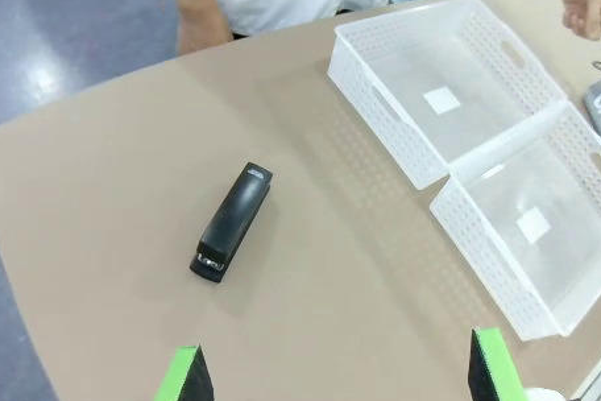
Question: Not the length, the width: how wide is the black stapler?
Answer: I'd put it at 3.1 cm.

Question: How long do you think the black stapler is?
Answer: Maybe 11.9 cm.

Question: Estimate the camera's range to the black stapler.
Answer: Close to 40.9 cm.

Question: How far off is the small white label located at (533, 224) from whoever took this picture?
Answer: 57.0 cm from the camera.

